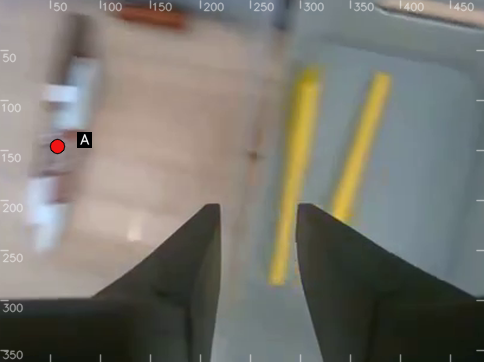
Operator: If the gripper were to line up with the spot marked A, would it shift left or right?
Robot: Left.
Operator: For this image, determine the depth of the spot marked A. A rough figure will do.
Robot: 10 in.
